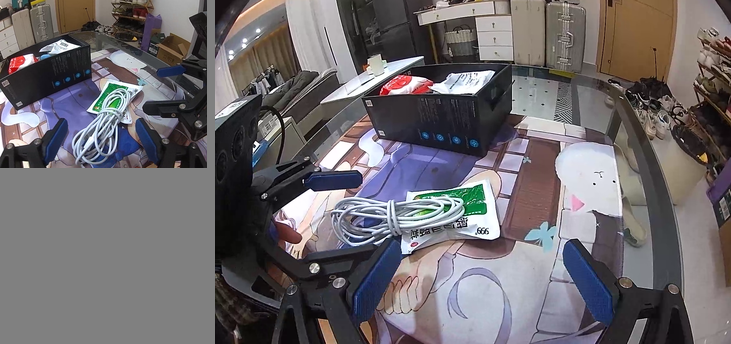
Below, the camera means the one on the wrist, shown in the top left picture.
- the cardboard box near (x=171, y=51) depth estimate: 97.3 cm
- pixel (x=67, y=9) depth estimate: 176.8 cm
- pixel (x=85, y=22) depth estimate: 220.7 cm
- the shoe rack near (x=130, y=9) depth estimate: 133.2 cm
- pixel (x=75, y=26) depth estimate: 213.5 cm
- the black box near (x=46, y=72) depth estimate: 15.9 cm
